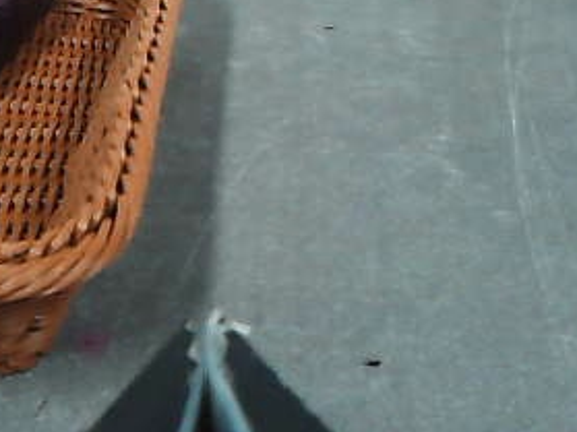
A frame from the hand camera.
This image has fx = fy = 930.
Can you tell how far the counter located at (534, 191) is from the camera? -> The distance between the lens and the counter located at (534, 191) is 38.9cm.
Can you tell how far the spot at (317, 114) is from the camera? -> The distance between the lens and the spot at (317, 114) is 42.1cm.
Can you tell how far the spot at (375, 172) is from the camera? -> The distance between the lens and the spot at (375, 172) is 38.9cm.
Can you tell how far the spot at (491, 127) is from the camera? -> The distance between the lens and the spot at (491, 127) is 42.8cm.
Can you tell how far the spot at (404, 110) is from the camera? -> The distance between the lens and the spot at (404, 110) is 43.3cm.
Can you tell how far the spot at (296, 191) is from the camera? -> The distance between the lens and the spot at (296, 191) is 37.2cm.
